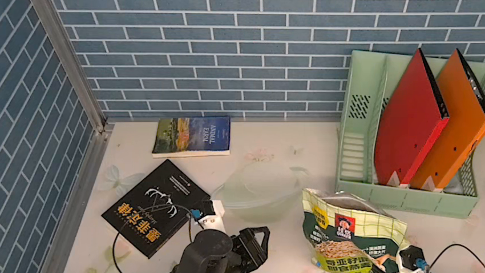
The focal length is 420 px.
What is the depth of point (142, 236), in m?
0.97
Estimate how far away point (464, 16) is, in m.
1.01
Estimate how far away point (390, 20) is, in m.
1.02
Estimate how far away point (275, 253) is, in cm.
93.5
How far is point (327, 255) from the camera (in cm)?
79.0
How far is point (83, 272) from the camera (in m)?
0.94
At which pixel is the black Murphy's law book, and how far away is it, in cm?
(149, 214), 98.7 cm
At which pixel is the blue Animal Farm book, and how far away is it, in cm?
(174, 136), 118.6 cm
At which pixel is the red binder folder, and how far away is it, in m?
(417, 106), 0.829 m
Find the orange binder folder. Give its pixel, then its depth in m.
(465, 104), 0.878 m
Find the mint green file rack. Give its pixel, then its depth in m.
(371, 75), 1.041 m
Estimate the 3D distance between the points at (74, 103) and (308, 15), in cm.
67.5
